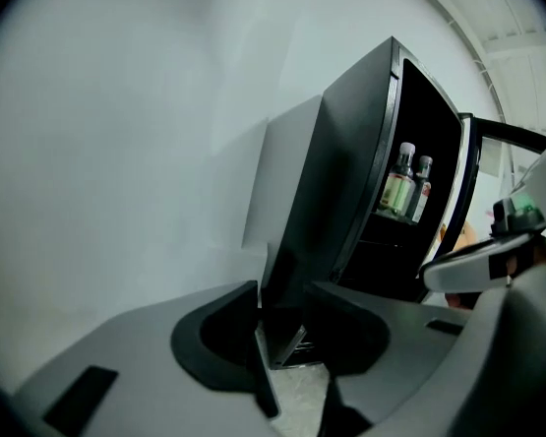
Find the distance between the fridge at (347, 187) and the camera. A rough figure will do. 27 cm
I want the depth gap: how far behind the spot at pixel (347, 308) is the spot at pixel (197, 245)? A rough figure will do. 44 cm
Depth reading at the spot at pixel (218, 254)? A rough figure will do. 54 cm
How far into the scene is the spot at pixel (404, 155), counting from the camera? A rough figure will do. 29 cm
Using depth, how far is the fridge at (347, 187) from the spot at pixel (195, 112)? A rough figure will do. 43 cm
